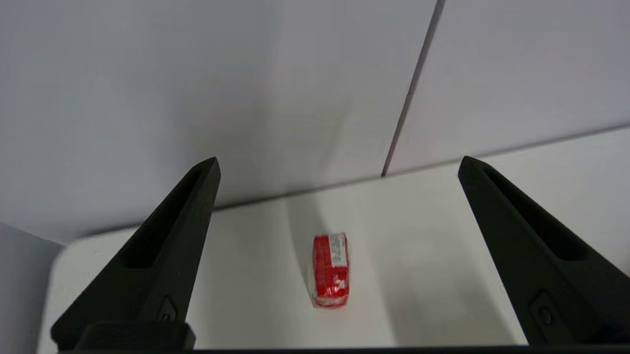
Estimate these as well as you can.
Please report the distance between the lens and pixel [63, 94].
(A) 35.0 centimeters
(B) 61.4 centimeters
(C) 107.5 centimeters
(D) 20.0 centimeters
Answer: (D)
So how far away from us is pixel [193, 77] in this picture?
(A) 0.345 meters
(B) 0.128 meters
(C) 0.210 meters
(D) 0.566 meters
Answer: (C)
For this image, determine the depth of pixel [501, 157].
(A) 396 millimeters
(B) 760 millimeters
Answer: (A)
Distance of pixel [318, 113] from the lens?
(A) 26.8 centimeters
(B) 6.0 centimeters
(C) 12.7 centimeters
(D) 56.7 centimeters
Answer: (A)
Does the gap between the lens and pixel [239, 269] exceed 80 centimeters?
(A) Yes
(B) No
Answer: (B)
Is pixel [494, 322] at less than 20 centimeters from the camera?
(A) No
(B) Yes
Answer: (A)
